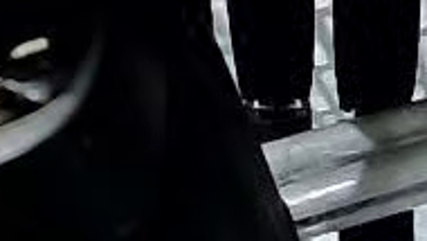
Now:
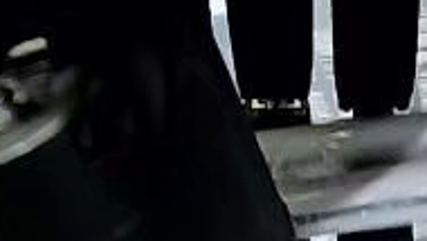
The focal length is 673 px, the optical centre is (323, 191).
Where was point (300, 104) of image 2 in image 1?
on the gripper
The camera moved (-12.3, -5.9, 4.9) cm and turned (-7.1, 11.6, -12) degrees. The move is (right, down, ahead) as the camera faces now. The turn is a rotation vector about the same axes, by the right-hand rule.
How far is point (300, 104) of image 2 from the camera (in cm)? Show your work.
Match in image 1: it moves with the camera, so can't triangulate
Estimated depth ≈ 11.8 cm
